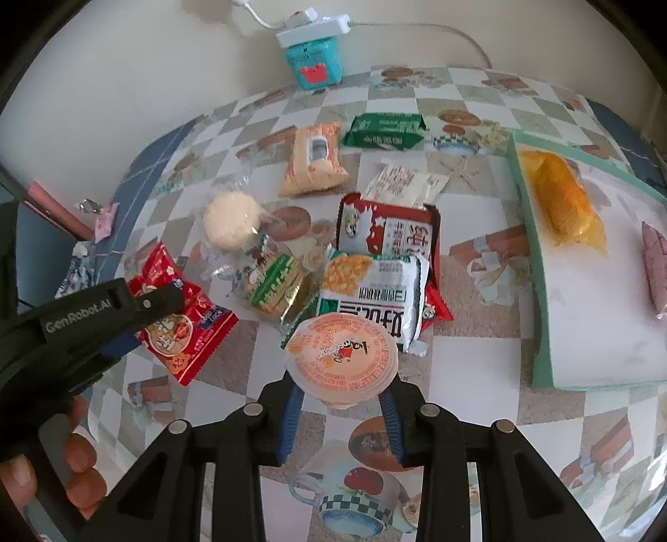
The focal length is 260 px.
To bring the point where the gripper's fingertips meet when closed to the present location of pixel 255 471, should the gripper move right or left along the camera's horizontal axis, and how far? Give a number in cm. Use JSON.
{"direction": "left", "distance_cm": 2.3}

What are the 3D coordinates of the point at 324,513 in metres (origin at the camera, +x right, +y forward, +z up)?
(-0.010, 0.134, -0.158)

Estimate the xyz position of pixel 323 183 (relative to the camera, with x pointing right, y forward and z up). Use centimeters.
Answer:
(-1.3, 21.6, 10.0)

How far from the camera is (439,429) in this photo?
0.216 feet

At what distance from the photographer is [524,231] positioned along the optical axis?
0.169 metres

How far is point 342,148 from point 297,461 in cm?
29.8

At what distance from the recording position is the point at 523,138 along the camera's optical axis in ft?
0.552

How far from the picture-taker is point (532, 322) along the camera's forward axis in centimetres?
14.6

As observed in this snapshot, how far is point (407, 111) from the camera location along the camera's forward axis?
0.251 m

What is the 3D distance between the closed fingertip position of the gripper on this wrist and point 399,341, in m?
0.035

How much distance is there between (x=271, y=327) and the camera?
197 mm

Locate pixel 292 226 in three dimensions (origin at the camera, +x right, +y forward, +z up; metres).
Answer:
(-0.042, 0.227, 0.062)

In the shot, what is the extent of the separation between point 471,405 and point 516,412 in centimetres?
3.6

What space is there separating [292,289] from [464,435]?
0.142m

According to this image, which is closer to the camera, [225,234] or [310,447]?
[310,447]

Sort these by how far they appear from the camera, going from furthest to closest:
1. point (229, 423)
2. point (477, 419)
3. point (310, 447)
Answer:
1. point (310, 447)
2. point (477, 419)
3. point (229, 423)

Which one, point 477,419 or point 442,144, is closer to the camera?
point 477,419

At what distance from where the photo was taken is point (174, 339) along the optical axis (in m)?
0.144

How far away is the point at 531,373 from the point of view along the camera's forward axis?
5.31 inches

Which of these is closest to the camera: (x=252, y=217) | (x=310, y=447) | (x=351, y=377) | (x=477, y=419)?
(x=351, y=377)

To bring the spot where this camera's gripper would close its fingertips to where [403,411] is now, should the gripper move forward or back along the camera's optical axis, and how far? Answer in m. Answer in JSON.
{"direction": "back", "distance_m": 0.051}

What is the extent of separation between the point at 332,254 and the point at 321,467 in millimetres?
150

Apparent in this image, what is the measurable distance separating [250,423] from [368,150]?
0.263m

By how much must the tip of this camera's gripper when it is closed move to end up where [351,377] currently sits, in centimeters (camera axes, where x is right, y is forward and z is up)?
(0.4, -3.9, 0.6)

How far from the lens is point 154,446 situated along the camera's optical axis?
0.169ft

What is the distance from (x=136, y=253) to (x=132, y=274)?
3.9 cm

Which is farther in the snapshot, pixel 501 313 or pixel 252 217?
pixel 252 217
